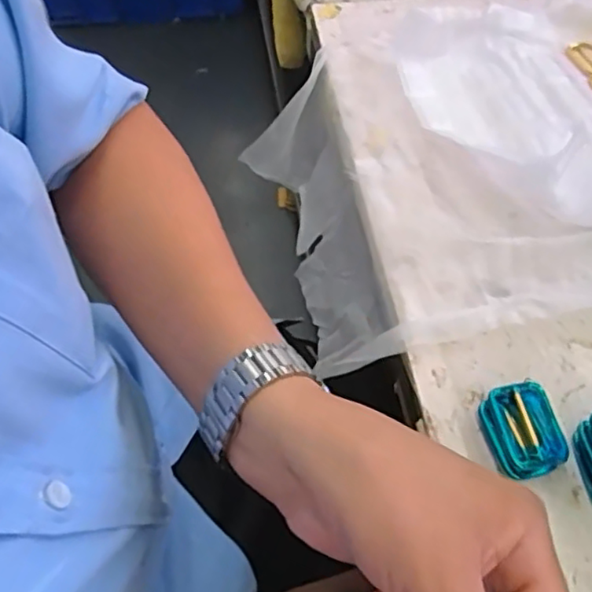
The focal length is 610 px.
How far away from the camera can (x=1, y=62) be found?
0.265 m

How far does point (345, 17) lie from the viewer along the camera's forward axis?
0.577 meters

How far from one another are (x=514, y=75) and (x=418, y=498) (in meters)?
0.406

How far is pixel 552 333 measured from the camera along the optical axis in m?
0.369

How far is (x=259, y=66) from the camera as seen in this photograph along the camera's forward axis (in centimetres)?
195.9

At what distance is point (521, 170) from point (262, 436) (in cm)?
24.3

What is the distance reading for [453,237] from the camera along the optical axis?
0.394 metres

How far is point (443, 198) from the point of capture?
16.98 inches

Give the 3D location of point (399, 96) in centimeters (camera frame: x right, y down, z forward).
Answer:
(8.5, -16.3, 48.4)

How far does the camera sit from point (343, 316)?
17.75 inches

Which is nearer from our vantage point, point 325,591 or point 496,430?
point 496,430

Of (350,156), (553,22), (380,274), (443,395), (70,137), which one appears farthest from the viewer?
(553,22)

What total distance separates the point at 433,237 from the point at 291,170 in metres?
0.219

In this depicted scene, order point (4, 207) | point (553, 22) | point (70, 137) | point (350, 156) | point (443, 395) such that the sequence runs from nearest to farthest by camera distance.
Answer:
1. point (4, 207)
2. point (70, 137)
3. point (443, 395)
4. point (350, 156)
5. point (553, 22)

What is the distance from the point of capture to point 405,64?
1.655ft

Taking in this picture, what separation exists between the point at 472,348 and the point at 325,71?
0.292 meters

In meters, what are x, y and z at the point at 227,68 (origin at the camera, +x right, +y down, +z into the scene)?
(-0.214, -0.738, 1.944)

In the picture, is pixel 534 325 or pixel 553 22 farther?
pixel 553 22

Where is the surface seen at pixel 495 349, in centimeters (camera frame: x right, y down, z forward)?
(12.1, 3.1, 36.5)

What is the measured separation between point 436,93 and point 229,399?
0.338m

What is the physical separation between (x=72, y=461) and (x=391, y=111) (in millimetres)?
352

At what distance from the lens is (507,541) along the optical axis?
23.6 centimetres

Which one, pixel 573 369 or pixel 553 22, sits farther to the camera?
pixel 553 22
